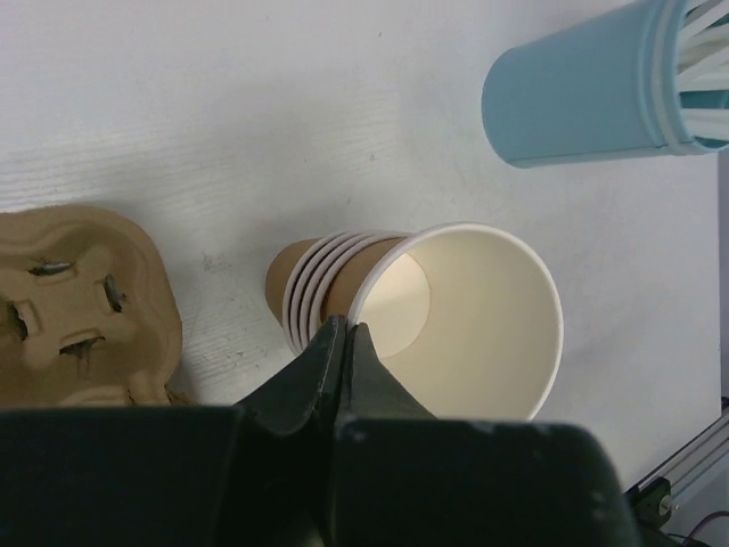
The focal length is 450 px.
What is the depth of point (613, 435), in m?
0.542
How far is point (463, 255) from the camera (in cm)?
18.7
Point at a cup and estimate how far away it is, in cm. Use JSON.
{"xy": [457, 301], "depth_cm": 21.0}
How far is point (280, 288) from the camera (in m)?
0.269
